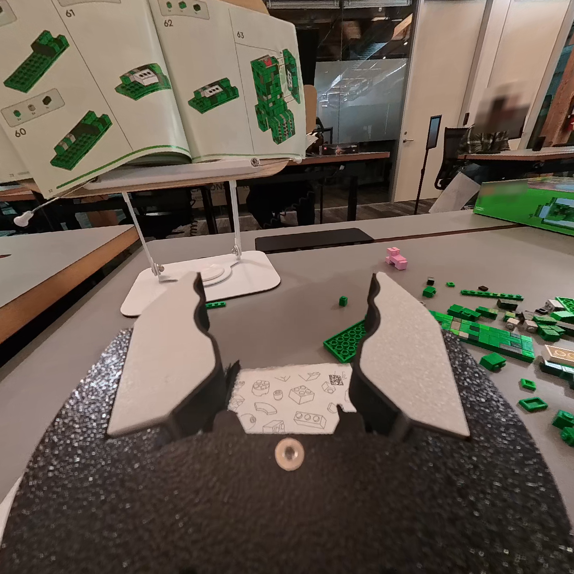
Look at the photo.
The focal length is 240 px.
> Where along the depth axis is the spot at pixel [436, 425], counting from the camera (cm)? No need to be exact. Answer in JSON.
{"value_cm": 6}
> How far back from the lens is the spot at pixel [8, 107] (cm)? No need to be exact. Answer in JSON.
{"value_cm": 22}
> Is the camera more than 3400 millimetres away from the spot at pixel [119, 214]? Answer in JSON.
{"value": false}
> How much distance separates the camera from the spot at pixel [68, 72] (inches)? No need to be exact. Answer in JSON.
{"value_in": 9}
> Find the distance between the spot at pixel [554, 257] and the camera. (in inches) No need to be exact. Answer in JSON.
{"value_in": 15}
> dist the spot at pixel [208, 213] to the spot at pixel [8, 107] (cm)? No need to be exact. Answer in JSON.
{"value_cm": 180}
